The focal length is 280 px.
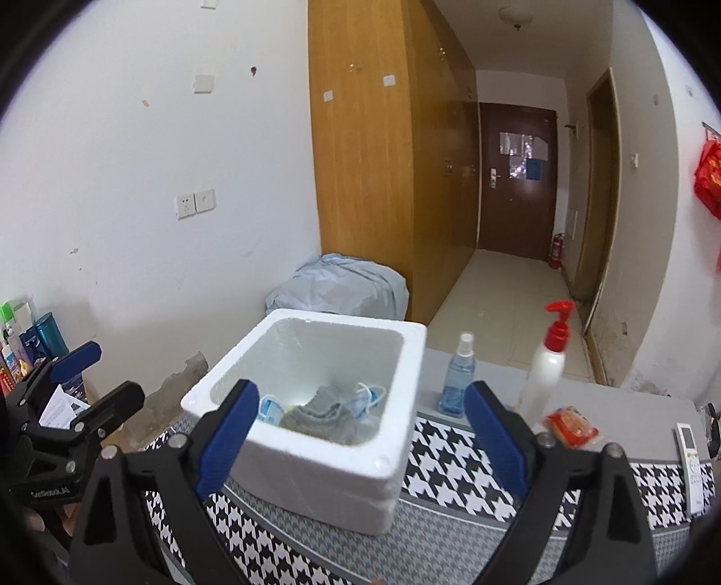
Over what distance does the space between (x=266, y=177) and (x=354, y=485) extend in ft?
4.383

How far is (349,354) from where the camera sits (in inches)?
11.38

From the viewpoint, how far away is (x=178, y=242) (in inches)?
34.64

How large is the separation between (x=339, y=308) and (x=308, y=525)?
0.957 m

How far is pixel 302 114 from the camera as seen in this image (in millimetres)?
1220

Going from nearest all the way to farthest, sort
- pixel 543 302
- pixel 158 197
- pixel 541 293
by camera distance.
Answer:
pixel 158 197, pixel 543 302, pixel 541 293

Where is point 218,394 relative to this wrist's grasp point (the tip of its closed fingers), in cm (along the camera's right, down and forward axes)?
(-12.3, 3.9, 7.7)

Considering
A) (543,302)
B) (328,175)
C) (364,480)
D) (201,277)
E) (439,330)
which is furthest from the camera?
(543,302)

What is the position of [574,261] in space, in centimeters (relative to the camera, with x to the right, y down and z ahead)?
(220.5, -46.2, 219.3)

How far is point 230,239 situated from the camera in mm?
1092

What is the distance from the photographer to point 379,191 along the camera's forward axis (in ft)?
4.299

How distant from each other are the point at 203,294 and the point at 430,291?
4.469ft

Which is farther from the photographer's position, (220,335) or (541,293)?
(541,293)

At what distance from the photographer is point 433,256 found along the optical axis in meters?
1.718

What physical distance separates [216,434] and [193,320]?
1.150 meters

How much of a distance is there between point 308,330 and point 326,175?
1.353 m

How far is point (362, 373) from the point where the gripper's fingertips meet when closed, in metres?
0.160

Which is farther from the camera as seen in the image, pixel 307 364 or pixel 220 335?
pixel 220 335

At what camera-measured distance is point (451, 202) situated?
1.906m

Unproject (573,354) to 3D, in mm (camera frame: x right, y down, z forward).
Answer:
(1468, 331, 1467)

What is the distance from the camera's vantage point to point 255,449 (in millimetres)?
164

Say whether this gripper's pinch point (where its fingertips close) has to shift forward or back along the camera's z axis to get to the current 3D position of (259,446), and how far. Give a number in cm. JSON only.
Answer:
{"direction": "forward", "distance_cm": 3.0}

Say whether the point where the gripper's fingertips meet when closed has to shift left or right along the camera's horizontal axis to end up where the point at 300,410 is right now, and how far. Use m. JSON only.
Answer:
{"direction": "left", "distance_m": 0.059}

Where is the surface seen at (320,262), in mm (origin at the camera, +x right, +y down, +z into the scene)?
(-237, -259, 1591)

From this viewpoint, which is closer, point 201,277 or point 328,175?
point 201,277

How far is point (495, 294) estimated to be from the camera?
2328mm

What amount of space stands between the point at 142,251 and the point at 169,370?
497 mm
